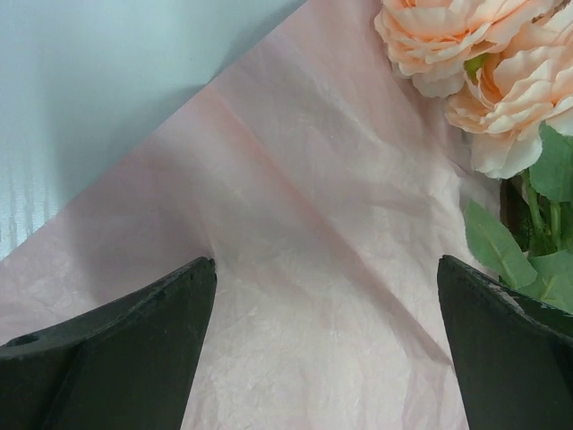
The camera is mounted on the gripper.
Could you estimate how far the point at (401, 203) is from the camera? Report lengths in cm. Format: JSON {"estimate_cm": 17.6}
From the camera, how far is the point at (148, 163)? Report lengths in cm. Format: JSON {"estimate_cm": 13.8}
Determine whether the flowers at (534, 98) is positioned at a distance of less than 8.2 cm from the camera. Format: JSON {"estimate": false}
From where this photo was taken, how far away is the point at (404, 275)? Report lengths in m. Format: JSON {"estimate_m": 0.183}
